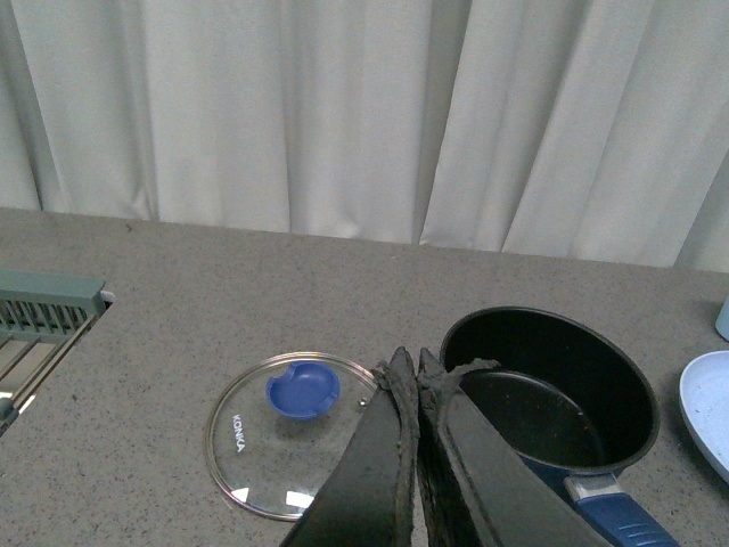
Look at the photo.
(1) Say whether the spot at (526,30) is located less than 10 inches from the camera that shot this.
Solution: no
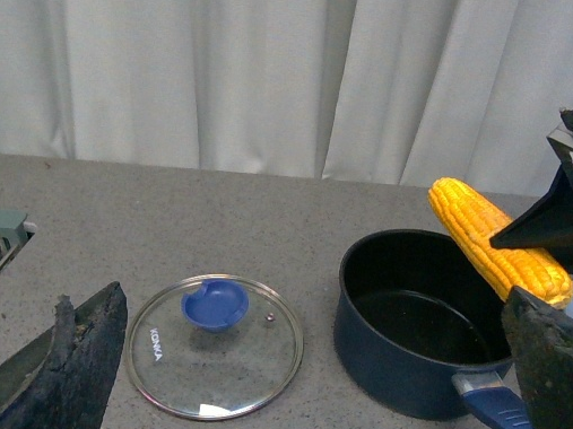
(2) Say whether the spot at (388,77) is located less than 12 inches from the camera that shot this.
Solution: no
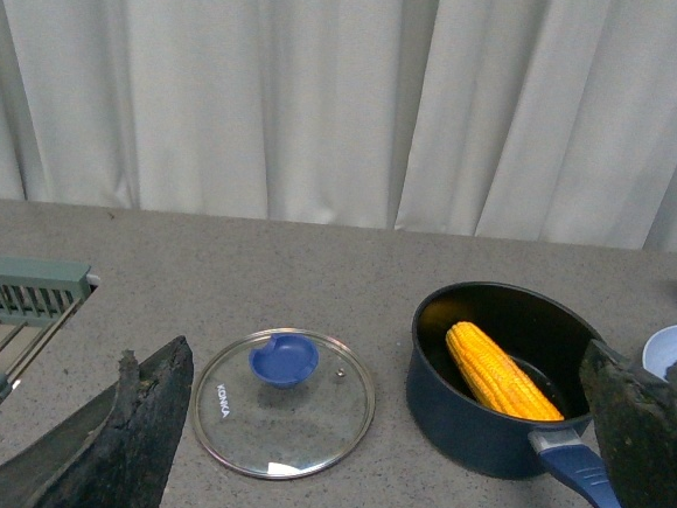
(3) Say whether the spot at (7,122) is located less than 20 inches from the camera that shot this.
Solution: no
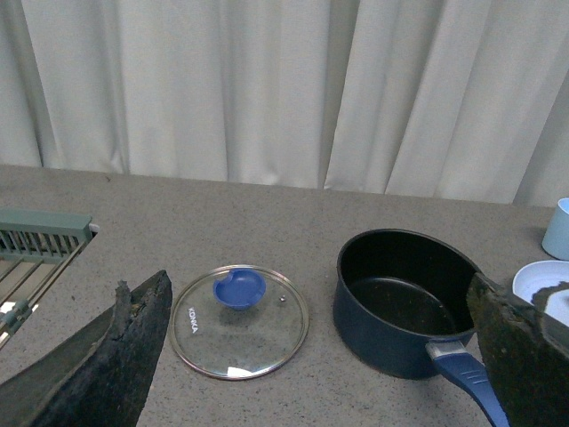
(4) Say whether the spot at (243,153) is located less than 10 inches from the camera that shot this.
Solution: no
